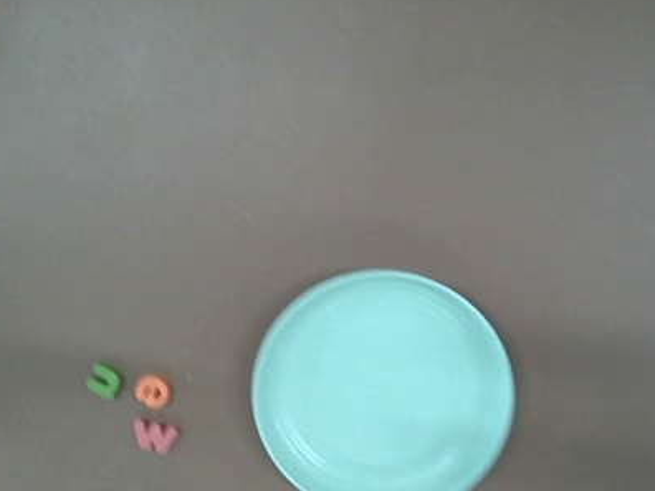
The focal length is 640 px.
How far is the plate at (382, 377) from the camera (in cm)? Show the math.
Physical span ≈ 20.0 cm
Opposite edges: (252, 395), (513, 395)
Apparent span = 513 - 252 = 261 px
Depth = focal length * physical span / apparent span = 640 * 20.0 / 261 = 49.0 cm
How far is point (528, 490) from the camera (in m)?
0.529
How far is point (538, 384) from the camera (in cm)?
50.8
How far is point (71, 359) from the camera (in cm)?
52.1
